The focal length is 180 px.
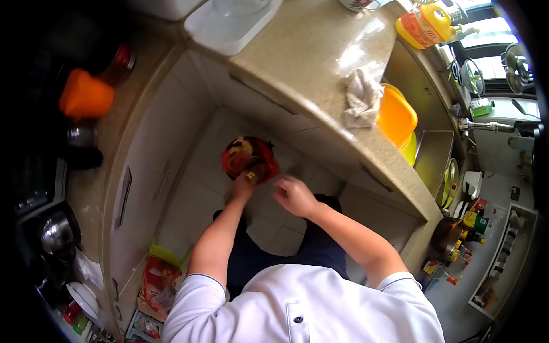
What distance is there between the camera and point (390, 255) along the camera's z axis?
282mm

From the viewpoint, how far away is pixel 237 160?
2.602 feet

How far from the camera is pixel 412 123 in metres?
0.445

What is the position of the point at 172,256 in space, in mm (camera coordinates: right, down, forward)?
(-594, 495, 769)

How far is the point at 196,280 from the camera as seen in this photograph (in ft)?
0.840

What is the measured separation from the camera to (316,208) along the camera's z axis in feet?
1.352

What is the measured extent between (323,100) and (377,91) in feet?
0.430

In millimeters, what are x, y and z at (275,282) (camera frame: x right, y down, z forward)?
(-5, 216, 283)

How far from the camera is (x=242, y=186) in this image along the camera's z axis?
0.590m

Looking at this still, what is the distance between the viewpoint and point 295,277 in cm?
29.6

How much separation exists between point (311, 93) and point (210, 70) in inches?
17.36

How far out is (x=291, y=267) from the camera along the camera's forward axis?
1.121 feet

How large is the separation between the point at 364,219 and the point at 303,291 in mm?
728

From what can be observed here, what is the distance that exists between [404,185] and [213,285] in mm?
552

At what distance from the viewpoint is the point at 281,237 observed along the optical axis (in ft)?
3.631

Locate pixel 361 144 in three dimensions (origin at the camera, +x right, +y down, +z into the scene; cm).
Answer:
(18.9, -5.5, 36.7)
